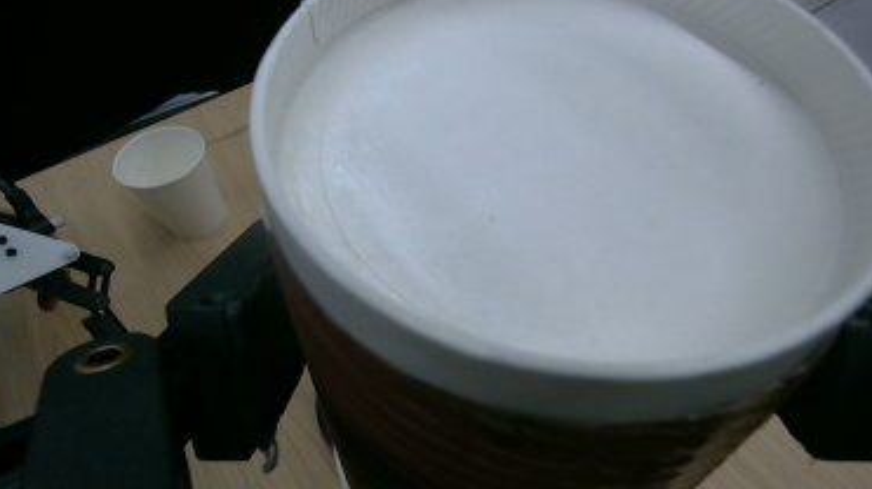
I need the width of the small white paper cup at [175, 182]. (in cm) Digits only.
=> 7.3
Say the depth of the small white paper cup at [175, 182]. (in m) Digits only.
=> 0.431
